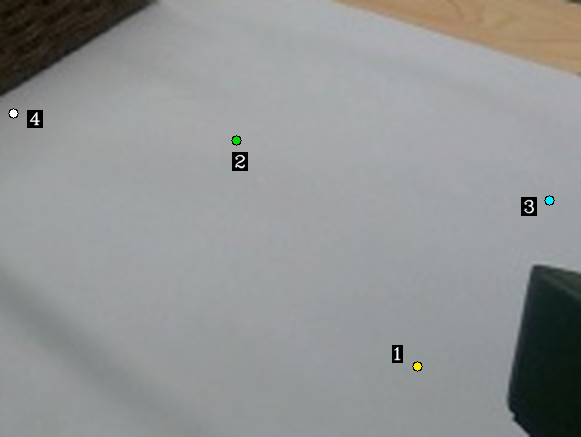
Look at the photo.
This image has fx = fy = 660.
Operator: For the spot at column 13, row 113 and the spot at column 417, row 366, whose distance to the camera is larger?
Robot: the spot at column 13, row 113
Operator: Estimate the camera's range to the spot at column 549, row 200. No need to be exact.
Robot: 31cm
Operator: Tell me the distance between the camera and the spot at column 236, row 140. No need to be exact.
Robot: 34cm
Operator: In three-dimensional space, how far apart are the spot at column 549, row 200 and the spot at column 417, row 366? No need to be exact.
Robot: 11cm
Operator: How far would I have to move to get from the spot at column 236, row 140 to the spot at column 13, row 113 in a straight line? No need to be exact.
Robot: 14cm
